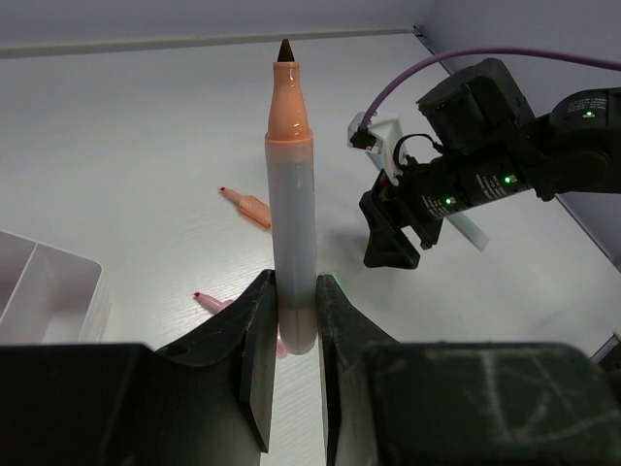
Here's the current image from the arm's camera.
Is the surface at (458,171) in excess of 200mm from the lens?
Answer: yes
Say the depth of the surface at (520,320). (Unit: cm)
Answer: 53.0
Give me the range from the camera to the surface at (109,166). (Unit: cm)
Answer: 45.1
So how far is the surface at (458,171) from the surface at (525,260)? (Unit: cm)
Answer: 32.6
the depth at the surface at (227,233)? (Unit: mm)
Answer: 456
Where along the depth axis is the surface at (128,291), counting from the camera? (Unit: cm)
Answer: 38.7
